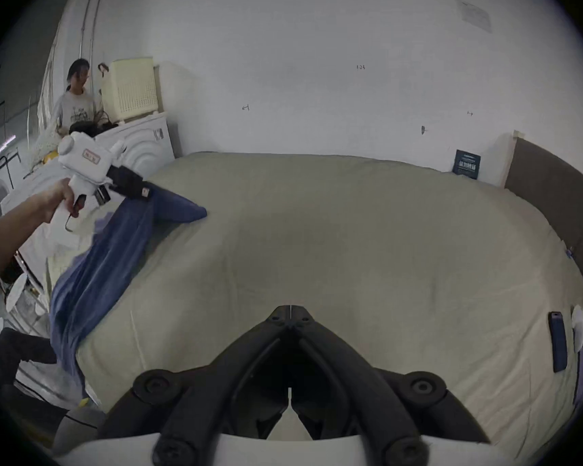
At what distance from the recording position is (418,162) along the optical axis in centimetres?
83.3

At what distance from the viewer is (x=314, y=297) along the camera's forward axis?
27.8 centimetres

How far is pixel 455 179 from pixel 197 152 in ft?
5.00

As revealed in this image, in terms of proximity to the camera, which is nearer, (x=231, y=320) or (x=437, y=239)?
(x=231, y=320)

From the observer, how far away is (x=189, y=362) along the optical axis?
195 mm

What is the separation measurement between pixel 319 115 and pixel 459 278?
36.66 inches

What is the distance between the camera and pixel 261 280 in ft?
1.01

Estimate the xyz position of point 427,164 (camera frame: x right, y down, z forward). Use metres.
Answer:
(0.723, -0.358, 0.820)

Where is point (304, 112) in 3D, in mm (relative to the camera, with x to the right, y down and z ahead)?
(65, -626, 880)

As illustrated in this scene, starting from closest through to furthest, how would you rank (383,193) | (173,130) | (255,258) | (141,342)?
(141,342)
(255,258)
(383,193)
(173,130)

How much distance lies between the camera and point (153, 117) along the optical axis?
887mm

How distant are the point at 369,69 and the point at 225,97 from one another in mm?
822

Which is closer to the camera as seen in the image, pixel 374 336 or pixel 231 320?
pixel 374 336

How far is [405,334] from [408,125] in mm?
959

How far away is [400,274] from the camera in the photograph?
0.962 feet

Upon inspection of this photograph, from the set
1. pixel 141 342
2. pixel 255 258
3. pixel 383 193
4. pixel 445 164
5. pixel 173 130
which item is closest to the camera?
pixel 141 342

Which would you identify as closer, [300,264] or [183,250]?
[300,264]

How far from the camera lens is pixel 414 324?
8.65 inches

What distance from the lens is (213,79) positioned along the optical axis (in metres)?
0.87

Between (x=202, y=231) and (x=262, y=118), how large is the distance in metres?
0.84

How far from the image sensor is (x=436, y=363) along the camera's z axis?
16.6 cm

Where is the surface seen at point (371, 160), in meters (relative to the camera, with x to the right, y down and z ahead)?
(0.383, -0.347, 0.833)

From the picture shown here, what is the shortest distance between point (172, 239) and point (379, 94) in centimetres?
102.5
